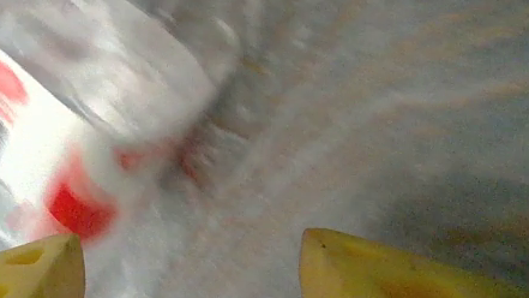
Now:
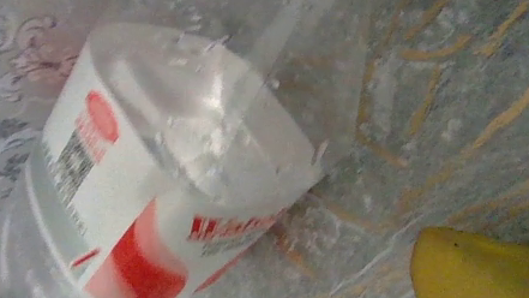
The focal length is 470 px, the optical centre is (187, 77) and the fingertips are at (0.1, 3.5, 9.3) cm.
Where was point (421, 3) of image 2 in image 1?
out of view
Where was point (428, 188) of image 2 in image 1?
[287, 90]
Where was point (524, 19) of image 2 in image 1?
out of view
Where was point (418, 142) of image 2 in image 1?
[278, 52]
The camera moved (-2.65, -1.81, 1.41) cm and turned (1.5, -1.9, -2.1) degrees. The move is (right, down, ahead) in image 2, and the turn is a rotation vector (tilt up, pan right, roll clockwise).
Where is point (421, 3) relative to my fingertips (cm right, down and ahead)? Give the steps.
Same point in image 1: out of view, so can't triangulate
Depth ~ 11.5 cm
Right of the camera = (x - centre x) * depth / focal length = (421 - 187) * 11.5 / 470 = 5.7 cm
Down from the camera = (y - centre y) * depth / focal length = (3 - 77) * 11.5 / 470 = -1.8 cm
Offset = (right, down, depth) - fingertips = (5.7, -1.8, 11.5) - (0.1, 3.5, 9.3) = (5.6, -5.3, 2.2) cm
Would the fingertips close on that exact spot? no
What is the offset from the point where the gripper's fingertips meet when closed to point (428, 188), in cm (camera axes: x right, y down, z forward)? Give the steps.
Same point in image 1: (287, 90)
Lens distortion: small
With the camera's turn undone = (287, 90) rotated by (-1.5, 1.9, 2.1) degrees = (303, 106)
Disparity in x = 303 - 428 = -125 px
Pixels from centre = 303 - 187 = 116 px
Depth = (focal length * move right - pixels from centre * move ahead) / disparity = (470 * (-2.65) - 116 * 1.41) / (-125) = (-1245.5 - 163.56) / (-125) = -1409.06 / (-125) = 11.3 cm
Right of the camera = (x - centre x) * depth / focal length = (428 - 187) * 11.3 / 470 = 5.8 cm
Down from the camera = (y - centre y) * depth / focal length = (188 - 77) * 11.3 / 470 = 2.7 cm
Offset = (right, down, depth) - fingertips = (5.8, 2.7, 11.3) - (0.1, 3.5, 9.3) = (5.7, -0.8, 2.0) cm
Would the fingertips close on that exact spot? no
